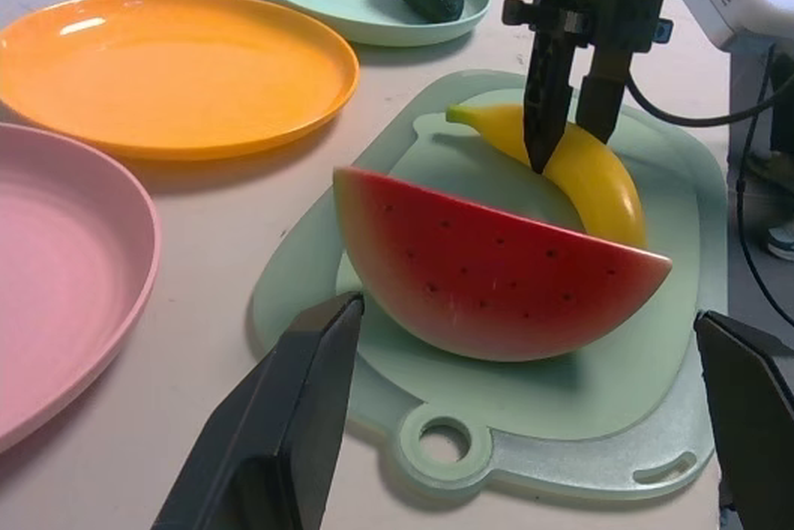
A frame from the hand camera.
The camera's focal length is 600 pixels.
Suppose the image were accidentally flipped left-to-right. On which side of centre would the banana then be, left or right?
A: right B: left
B
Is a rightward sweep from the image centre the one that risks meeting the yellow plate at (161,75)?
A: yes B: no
B
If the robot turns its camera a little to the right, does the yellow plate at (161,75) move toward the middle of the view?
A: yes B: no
B
